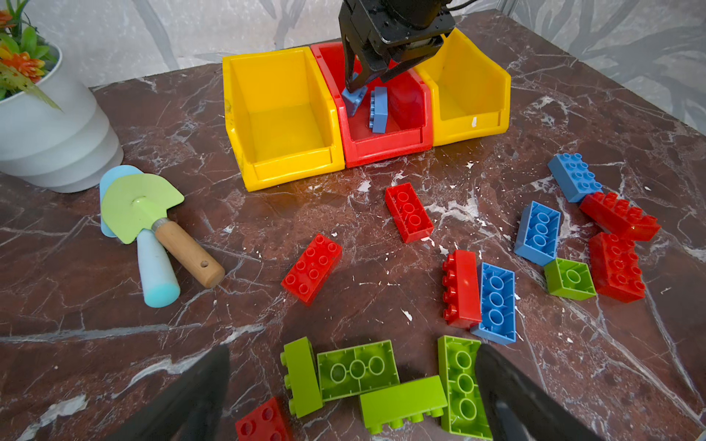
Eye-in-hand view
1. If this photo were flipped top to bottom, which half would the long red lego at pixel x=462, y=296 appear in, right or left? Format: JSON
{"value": "right"}
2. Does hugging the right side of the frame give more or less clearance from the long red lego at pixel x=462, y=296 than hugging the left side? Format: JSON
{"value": "less"}
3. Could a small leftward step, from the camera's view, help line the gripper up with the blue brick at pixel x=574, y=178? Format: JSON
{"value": "no"}
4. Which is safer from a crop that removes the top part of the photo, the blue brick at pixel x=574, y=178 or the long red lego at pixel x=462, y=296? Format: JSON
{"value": "the long red lego"}
